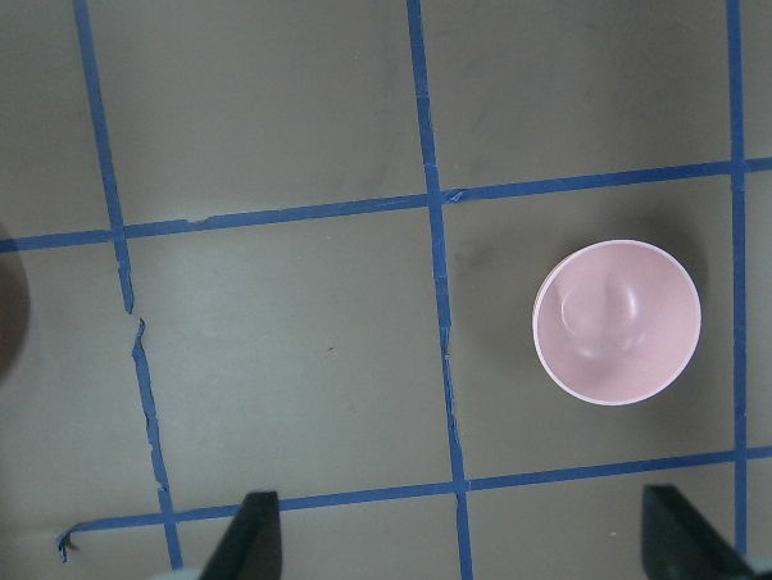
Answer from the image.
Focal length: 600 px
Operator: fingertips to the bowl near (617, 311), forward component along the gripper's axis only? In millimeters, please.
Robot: 316
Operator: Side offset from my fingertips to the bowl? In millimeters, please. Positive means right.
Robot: 147
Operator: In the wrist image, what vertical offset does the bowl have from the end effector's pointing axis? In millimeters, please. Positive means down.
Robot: -7
